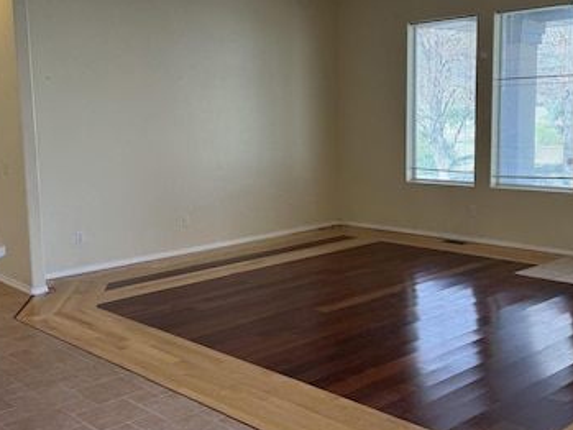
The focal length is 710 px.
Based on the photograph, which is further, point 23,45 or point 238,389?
point 23,45

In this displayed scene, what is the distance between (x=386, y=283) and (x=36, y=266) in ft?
9.17

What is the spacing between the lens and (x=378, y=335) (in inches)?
175

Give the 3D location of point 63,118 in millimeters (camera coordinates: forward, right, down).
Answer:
(6067, -1909, -822)

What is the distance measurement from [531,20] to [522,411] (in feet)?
14.9

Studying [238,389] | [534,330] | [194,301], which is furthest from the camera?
[194,301]

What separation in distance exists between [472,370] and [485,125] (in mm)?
3849

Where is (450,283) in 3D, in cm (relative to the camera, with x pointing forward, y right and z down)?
(574, 133, 55)

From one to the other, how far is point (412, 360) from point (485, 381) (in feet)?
1.51

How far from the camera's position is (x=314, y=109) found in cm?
823

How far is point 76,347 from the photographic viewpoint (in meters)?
4.35

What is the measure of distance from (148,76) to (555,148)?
3.88 meters

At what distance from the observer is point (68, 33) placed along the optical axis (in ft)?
19.8

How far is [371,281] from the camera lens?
231 inches

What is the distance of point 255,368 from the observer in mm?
3930

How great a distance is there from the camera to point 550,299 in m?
5.16

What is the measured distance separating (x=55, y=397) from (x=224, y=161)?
4093 millimetres

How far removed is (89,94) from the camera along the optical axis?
621 centimetres

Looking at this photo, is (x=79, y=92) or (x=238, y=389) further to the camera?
(x=79, y=92)

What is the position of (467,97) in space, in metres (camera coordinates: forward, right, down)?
(7.31, 1.87, -1.22)

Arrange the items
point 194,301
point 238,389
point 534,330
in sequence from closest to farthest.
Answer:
point 238,389 < point 534,330 < point 194,301

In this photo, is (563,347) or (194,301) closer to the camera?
(563,347)

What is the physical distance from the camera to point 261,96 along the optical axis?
25.1ft
